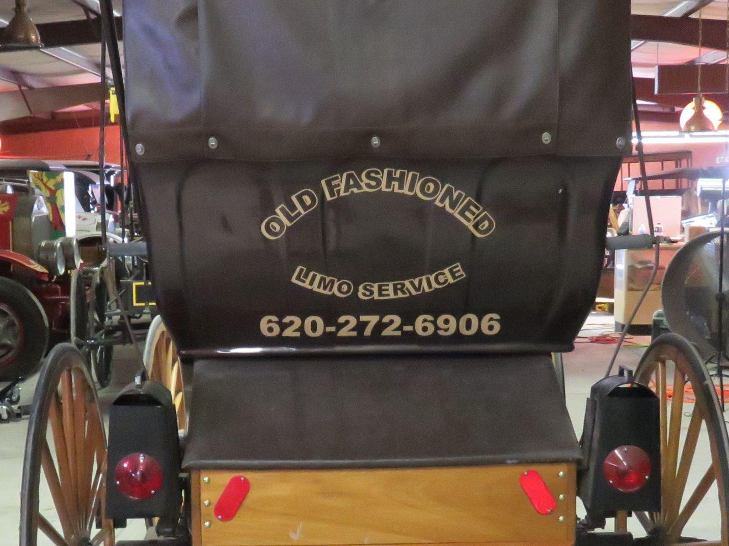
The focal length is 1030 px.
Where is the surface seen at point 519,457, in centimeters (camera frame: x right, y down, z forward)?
(33, 40, 220)

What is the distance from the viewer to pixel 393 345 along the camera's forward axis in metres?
2.49

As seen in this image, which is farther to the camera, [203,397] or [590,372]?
[590,372]

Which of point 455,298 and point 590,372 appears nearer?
point 455,298

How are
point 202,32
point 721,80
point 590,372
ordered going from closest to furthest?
1. point 202,32
2. point 590,372
3. point 721,80

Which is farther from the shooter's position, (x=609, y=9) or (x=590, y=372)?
(x=590, y=372)

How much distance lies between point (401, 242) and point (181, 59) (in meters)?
0.63

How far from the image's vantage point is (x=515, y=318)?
2493mm

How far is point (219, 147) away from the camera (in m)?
2.20

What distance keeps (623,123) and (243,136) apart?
0.83 m

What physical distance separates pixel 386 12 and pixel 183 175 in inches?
22.2

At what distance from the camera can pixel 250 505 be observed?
2186 mm

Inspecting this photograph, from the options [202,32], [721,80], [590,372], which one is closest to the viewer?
[202,32]

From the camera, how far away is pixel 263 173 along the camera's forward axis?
2.30 m

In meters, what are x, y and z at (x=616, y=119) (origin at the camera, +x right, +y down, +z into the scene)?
(0.55, -0.33, 2.29)

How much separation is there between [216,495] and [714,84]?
53.5 ft

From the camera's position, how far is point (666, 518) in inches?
91.6

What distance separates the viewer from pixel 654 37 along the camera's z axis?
13.7 meters

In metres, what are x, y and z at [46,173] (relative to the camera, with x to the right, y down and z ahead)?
(-2.73, -0.85, 8.82)

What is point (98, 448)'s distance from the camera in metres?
2.61

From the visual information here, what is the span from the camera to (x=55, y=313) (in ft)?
26.2

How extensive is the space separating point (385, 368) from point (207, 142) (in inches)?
27.9

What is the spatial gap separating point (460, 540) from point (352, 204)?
2.55 ft
